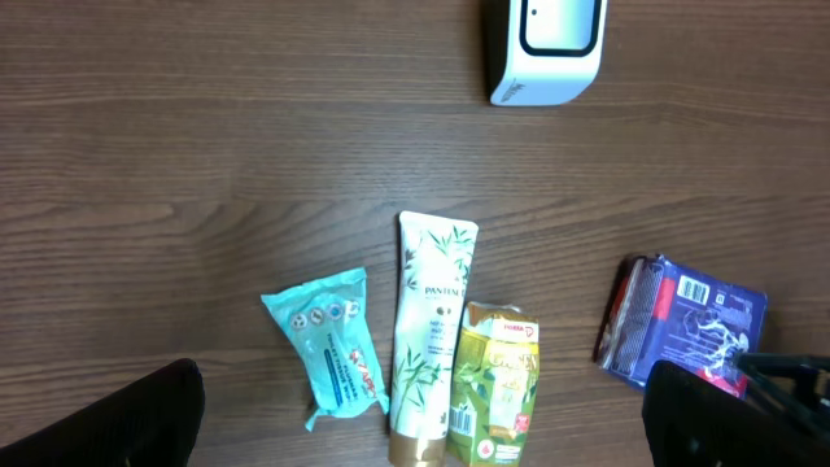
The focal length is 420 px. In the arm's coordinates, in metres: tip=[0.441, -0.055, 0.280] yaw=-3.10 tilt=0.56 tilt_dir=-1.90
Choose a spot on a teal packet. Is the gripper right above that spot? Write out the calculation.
Teal packet: at (318, 310)
Going straight down, the gripper lands at: (343, 292)
Offset right in the image: about -0.021 m
Offset up in the image: about -0.013 m
Image right, in the arm's axes = (cos(yaw), sin(yaw)) = (cos(-3.10), sin(-3.10)) = (-0.999, -0.042)
Image up, in the arm's axes = (-sin(yaw), cos(yaw)) = (0.042, -0.999)
Move = offset right * image right + offset up * image up = -0.021 * (-0.999, -0.042) + (-0.013) * (0.042, -0.999) = (0.020, 0.014) m
New position = tip + move = (0.441, -0.055) + (0.020, 0.014) = (0.461, -0.041) m
Distance to move = sqrt(0.020^2 + 0.014^2) = 0.024 m
Lined up (within 0.02 m)? 0.024 >= 0.02, so no
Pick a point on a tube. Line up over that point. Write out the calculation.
Tube: at (436, 238)
Going straight down, the gripper lands at: (343, 292)
Offset right in the image: about 0.080 m
Offset up in the image: about 0.049 m
Image right, in the arm's axes = (cos(yaw), sin(yaw)) = (cos(-3.10), sin(-3.10)) = (-0.999, -0.042)
Image up, in the arm's axes = (-sin(yaw), cos(yaw)) = (0.042, -0.999)
Move = offset right * image right + offset up * image up = 0.080 * (-0.999, -0.042) + 0.049 * (0.042, -0.999) = (-0.078, -0.052) m
New position = tip + move = (0.441, -0.055) + (-0.078, -0.052) = (0.363, -0.107) m
Distance to move = sqrt((-0.078)^2 + (-0.052)^2) = 0.094 m
Lined up before moving (within 0.02 m)? 0.094 >= 0.02, so no
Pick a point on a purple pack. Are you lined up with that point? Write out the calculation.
Purple pack: at (687, 317)
Going straight down, the gripper lands at: (343, 292)
Offset right in the image: about 0.308 m
Offset up in the image: about -0.021 m
Image right, in the arm's axes = (cos(yaw), sin(yaw)) = (cos(-3.10), sin(-3.10)) = (-0.999, -0.042)
Image up, in the arm's axes = (-sin(yaw), cos(yaw)) = (0.042, -0.999)
Move = offset right * image right + offset up * image up = 0.308 * (-0.999, -0.042) + (-0.021) * (0.042, -0.999) = (-0.309, 0.008) m
New position = tip + move = (0.441, -0.055) + (-0.309, 0.008) = (0.132, -0.047) m
Distance to move = sqrt((-0.309)^2 + 0.008^2) = 0.309 m
Lined up (within 0.02 m)? 0.309 >= 0.02, so no
